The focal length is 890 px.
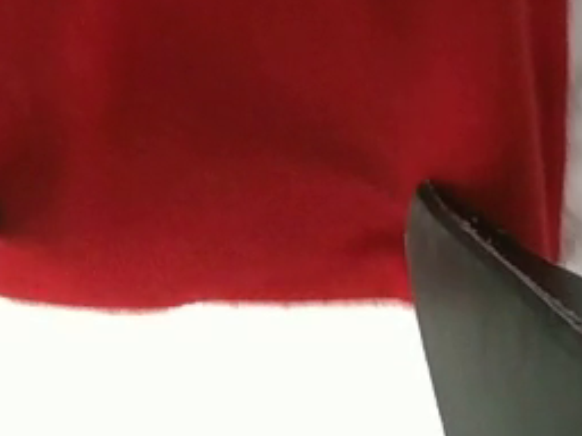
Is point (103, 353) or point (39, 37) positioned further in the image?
point (103, 353)

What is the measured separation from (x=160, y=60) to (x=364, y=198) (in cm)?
4.2

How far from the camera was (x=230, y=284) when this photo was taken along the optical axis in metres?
0.176

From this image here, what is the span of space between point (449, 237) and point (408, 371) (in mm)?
70

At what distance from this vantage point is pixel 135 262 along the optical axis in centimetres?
17.4

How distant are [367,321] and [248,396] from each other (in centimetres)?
4.3

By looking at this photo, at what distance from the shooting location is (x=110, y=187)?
0.165 metres

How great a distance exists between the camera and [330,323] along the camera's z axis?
19.2 centimetres

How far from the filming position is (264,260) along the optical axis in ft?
0.553

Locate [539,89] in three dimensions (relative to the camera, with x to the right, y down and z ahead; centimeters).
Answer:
(3.8, -2.0, 13.8)

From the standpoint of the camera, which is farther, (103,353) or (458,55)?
(103,353)

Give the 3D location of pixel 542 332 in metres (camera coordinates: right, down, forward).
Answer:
(0.025, 0.011, 0.096)

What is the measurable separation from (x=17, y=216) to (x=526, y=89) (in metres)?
0.099

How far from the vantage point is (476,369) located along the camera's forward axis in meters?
0.118

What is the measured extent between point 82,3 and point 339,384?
0.337 feet

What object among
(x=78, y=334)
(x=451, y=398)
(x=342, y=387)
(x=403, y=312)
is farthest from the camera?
(x=78, y=334)

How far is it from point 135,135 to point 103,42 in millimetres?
18

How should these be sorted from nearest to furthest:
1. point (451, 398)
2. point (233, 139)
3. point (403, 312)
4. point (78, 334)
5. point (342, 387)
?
point (451, 398), point (233, 139), point (403, 312), point (342, 387), point (78, 334)

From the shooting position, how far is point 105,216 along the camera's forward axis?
169 millimetres

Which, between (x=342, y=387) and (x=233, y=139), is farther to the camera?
(x=342, y=387)

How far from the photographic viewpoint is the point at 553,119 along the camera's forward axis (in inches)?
5.56

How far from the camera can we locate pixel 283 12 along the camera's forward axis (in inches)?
5.45

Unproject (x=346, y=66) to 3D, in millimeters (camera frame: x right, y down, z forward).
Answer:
(9, -24, 141)
